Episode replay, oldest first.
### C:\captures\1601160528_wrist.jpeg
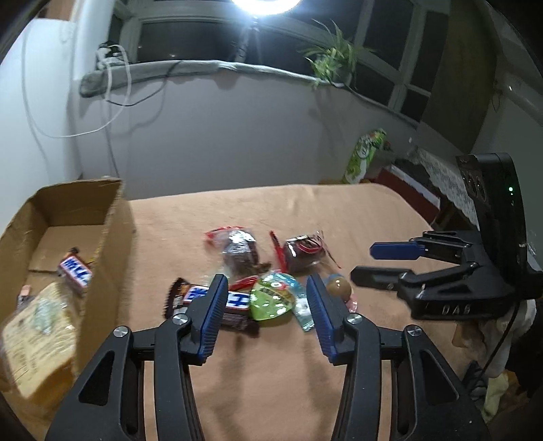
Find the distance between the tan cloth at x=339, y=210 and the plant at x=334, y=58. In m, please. The vector from the tan cloth at x=339, y=210 to the plant at x=334, y=58 has a length of 0.570m.
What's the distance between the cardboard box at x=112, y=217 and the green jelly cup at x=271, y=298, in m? The Euclidean distance from the cardboard box at x=112, y=217 to the green jelly cup at x=271, y=298 measures 0.154m.
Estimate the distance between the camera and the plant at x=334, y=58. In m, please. From the viewpoint of this photo, the plant at x=334, y=58 is 0.501m away.
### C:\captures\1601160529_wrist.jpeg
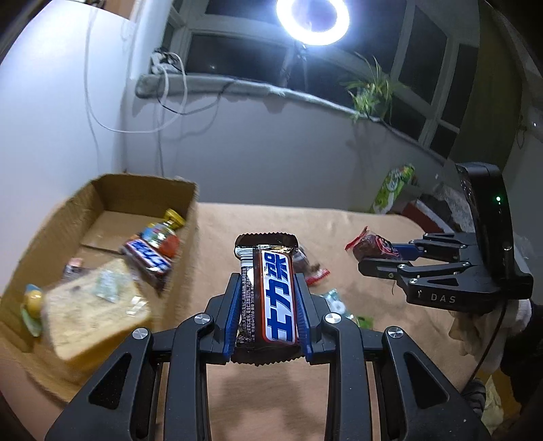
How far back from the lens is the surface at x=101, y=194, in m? Along the camera's viewing axis, the surface at x=101, y=194 is 0.228m out.
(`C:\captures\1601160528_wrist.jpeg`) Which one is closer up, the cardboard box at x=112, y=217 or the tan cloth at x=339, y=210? Comparing how far the cardboard box at x=112, y=217 and the tan cloth at x=339, y=210 are from the camera, the nearer is the cardboard box.
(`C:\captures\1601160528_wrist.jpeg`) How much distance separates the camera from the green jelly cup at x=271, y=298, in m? From the lens, the green jelly cup at x=271, y=298 is about 0.172m away.
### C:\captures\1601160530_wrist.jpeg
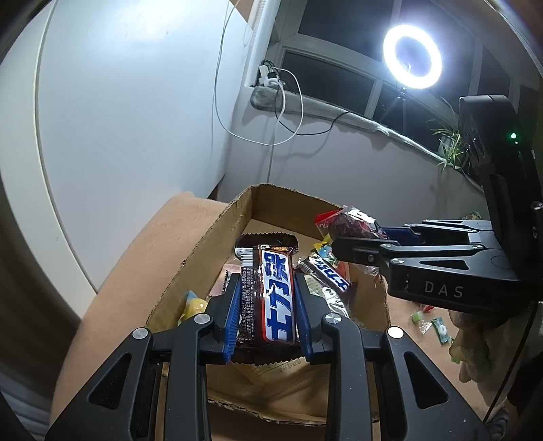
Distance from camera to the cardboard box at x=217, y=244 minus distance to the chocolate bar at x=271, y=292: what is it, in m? The depth of the cardboard box at x=217, y=244 minus the depth of the chocolate bar at x=271, y=292 comes out to 0.104m.
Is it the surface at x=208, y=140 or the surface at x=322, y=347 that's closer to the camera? The surface at x=208, y=140 and the surface at x=322, y=347 differ in depth, and the closer of them is the surface at x=322, y=347.
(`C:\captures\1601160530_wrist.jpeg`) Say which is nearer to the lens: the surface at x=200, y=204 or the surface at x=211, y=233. Checking the surface at x=200, y=204 against the surface at x=211, y=233, the one with less depth is the surface at x=211, y=233.
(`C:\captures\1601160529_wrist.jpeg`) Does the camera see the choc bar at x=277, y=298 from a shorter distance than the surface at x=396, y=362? No.
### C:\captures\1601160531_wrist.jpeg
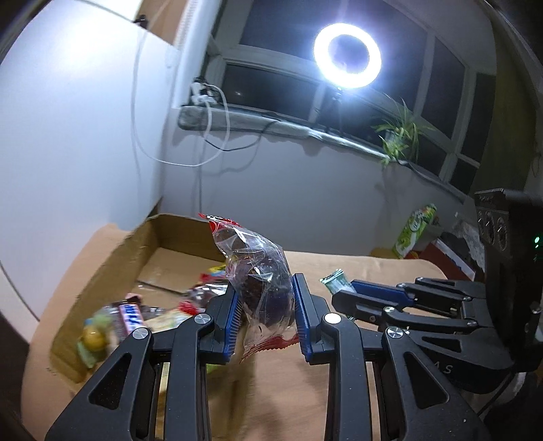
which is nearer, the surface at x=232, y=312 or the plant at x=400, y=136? Between the plant at x=400, y=136 and the surface at x=232, y=312, the nearer to the camera turns out to be the surface at x=232, y=312.
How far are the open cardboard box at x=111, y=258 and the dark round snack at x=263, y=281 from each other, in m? The straight-line distance between the open cardboard box at x=111, y=258 and the dark round snack at x=263, y=281 is 0.199m.
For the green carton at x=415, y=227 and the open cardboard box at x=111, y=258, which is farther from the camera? Of the green carton at x=415, y=227 and the open cardboard box at x=111, y=258, the more remote from the camera is the green carton.
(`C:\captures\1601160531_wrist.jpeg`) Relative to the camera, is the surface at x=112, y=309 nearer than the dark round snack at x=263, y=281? No.
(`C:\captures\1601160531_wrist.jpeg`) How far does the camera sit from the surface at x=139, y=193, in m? Along the camera's viewing axis, the surface at x=139, y=193 is 0.485m out.
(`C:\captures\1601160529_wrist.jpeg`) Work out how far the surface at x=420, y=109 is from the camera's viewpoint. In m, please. The surface at x=420, y=109 lies at roughly 1.356m from the camera.
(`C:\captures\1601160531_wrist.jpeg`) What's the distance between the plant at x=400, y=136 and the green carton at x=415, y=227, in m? The distance of the plant at x=400, y=136 from the green carton at x=415, y=227 is about 0.459m.
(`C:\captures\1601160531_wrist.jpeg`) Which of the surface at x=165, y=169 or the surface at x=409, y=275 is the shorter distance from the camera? Checking the surface at x=165, y=169 against the surface at x=409, y=275, the one with less depth is the surface at x=409, y=275.
